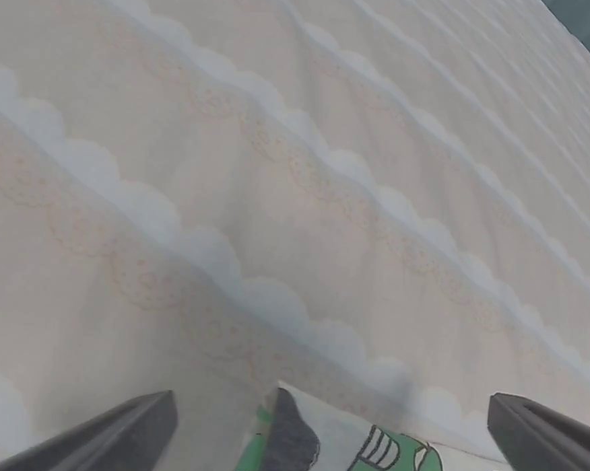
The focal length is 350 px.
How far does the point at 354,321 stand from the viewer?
5.29 inches

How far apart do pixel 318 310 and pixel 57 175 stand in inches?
4.20

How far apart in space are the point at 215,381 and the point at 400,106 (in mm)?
182

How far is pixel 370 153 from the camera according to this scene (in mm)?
174

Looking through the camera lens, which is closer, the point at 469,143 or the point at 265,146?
the point at 265,146

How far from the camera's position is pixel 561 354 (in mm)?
181

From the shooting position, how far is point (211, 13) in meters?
0.169

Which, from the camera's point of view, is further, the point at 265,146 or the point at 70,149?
the point at 265,146

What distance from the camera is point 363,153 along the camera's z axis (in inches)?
6.76

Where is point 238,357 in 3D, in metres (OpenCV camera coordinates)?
(-0.019, 0.040, 0.113)

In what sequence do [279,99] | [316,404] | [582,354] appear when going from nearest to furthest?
[316,404] < [279,99] < [582,354]

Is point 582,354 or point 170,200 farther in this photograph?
point 582,354

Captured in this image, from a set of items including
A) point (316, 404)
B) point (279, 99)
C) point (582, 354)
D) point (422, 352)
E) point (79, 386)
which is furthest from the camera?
point (582, 354)

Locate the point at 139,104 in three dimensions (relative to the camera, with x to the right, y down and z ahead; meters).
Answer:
(-0.064, -0.053, 0.133)

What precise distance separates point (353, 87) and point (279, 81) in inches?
1.87

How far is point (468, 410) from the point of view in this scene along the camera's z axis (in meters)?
0.139

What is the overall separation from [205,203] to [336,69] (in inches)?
4.68

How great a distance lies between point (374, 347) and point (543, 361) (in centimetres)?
12.6

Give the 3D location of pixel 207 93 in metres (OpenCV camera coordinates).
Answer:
(-0.039, -0.063, 0.148)

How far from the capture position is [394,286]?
0.486 feet

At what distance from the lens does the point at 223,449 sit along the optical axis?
0.099 meters

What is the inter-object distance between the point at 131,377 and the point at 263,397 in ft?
0.139

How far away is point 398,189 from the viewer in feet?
0.565
